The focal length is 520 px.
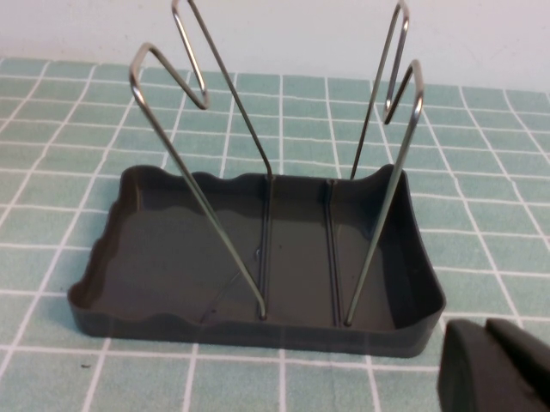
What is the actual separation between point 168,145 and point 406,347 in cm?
17.9

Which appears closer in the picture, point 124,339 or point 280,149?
point 124,339

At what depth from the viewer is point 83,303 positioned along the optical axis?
31.8 cm

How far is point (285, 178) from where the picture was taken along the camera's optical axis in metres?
0.403

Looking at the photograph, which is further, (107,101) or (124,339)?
(107,101)

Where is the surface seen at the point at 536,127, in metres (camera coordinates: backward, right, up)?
(-0.543, 0.272, 0.093)

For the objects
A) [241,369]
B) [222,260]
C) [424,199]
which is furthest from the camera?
[424,199]

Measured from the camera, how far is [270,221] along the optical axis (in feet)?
1.295

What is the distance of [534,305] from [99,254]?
29.0 centimetres

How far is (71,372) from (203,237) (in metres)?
0.129

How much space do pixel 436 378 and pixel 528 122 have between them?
0.358 metres

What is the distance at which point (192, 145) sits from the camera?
1.534 feet

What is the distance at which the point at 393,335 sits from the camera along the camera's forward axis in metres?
0.297

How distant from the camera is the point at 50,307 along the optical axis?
0.317m

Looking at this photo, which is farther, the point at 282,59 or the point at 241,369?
the point at 282,59

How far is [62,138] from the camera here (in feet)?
1.511

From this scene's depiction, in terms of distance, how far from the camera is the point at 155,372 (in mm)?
290

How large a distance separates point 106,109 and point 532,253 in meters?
0.394

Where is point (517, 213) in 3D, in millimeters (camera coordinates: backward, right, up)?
(-428, 199, 3)

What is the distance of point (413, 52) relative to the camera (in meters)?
0.590

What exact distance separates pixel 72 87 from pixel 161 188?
0.208 meters

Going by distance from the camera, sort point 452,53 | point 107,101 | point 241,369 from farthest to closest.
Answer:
point 452,53 > point 107,101 > point 241,369

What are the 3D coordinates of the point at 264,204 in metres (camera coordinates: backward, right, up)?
(-0.408, -0.007, 0.010)
